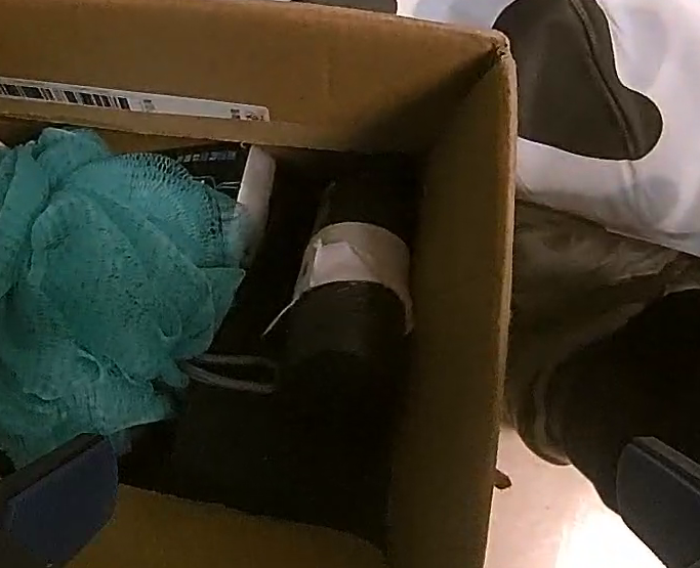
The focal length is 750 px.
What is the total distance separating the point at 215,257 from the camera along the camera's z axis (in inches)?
10.17

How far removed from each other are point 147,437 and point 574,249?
0.189 metres

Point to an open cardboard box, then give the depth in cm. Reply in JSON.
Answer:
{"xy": [75, 39], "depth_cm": 20.9}

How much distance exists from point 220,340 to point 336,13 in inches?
4.60

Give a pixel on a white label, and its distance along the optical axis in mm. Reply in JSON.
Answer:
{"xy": [358, 252], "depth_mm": 240}

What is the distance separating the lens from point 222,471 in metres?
0.237

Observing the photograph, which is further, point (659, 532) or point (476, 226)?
point (476, 226)

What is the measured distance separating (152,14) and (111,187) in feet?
0.220

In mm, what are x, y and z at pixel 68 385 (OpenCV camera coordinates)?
(-86, 31, 223)

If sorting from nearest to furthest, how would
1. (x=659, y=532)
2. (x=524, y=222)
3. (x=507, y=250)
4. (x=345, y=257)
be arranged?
(x=659, y=532) < (x=507, y=250) < (x=345, y=257) < (x=524, y=222)

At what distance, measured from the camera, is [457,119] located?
0.739 feet

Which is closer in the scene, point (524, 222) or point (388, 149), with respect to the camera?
point (388, 149)

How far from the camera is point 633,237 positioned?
30.8cm

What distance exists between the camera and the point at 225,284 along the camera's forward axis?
0.829 ft

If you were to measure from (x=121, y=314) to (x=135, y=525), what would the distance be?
0.064m

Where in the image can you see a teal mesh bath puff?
(54, 285)

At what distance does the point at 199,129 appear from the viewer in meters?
0.259

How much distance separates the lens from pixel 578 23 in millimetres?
239

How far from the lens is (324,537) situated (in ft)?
0.784

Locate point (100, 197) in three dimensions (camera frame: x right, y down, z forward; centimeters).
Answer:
(-8.1, -2.8, 23.8)
